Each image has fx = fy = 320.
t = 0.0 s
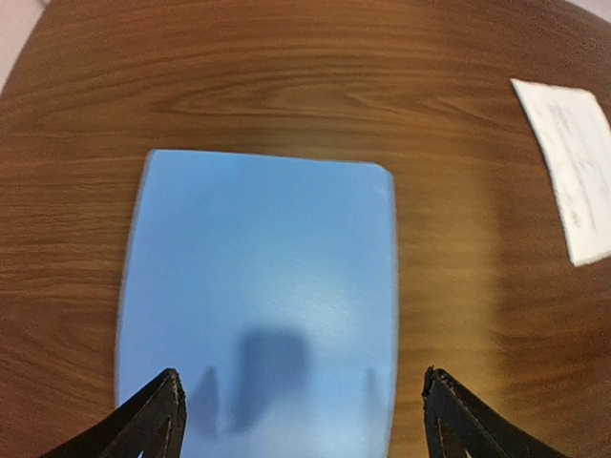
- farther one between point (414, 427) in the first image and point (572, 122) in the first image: Point (572, 122) in the first image
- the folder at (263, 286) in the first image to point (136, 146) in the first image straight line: 0.156 m
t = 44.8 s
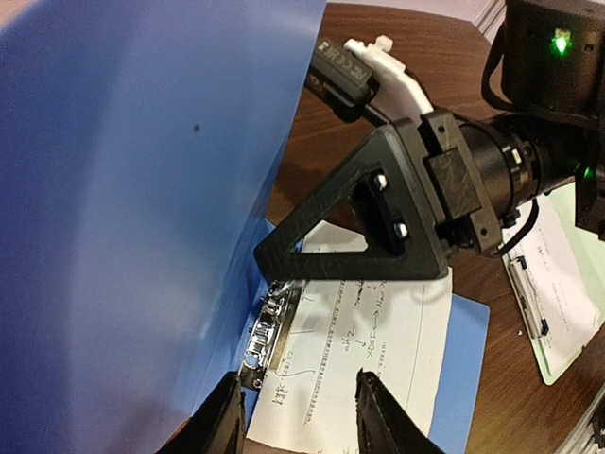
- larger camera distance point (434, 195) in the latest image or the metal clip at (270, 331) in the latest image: The metal clip at (270, 331) in the latest image
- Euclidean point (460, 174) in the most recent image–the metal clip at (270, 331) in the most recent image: 0.175 m
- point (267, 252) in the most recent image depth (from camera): 0.142 m
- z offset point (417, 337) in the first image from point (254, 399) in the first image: 0.041 m
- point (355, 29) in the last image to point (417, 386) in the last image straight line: 0.459 m
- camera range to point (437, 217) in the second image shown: 0.122 m
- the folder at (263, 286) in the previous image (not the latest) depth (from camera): 0.178 m
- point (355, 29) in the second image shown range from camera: 0.413 m
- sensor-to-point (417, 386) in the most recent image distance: 0.235 m
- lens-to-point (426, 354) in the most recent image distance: 0.248 m
